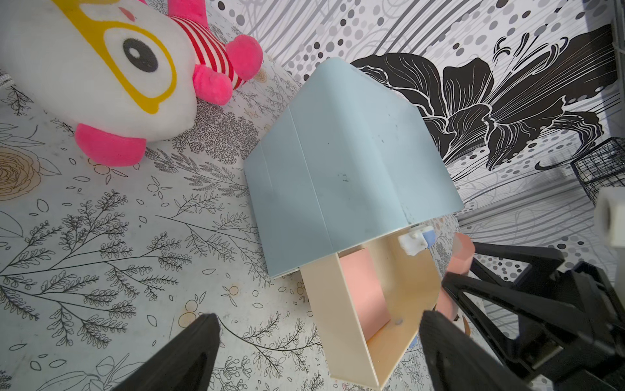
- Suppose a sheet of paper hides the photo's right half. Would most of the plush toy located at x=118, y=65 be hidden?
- No.
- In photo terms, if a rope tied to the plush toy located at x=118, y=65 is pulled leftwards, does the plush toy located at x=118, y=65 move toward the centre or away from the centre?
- Away from the centre.
